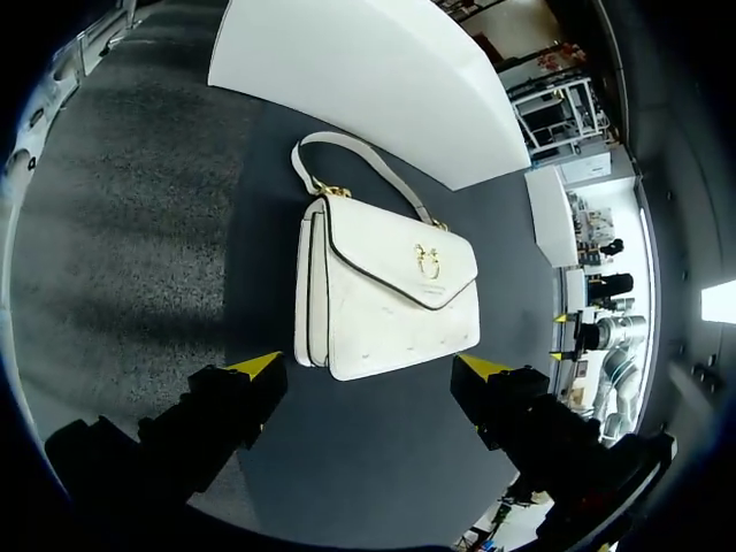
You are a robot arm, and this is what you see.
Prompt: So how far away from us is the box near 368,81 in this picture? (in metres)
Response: approximately 0.171 m

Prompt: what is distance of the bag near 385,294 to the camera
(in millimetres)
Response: approximately 182 mm

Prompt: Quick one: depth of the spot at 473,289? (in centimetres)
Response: approximately 26.6 cm

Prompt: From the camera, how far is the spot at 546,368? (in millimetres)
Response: approximately 796 mm

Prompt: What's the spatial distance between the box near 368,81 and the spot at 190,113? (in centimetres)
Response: approximately 17.1 cm

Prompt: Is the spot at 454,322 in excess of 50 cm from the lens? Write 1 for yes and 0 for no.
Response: 0

